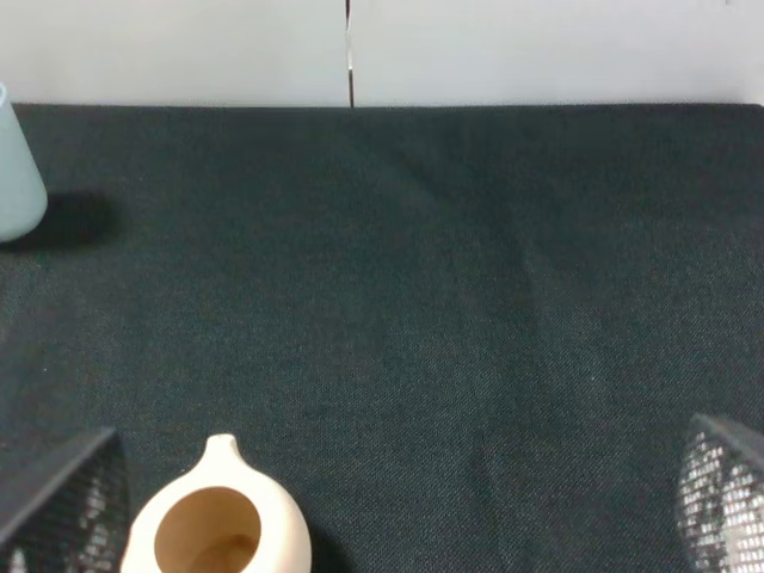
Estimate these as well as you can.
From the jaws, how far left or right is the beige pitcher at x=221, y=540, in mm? 78 mm left
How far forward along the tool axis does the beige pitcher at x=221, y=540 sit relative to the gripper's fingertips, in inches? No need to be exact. around 7 in
